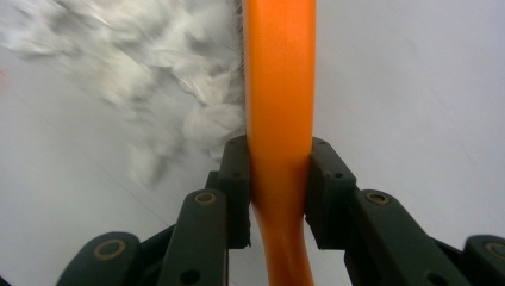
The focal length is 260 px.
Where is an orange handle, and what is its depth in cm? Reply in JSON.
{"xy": [279, 20], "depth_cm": 8.0}
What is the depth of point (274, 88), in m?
0.084
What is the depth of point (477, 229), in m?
0.149
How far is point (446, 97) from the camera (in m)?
0.147
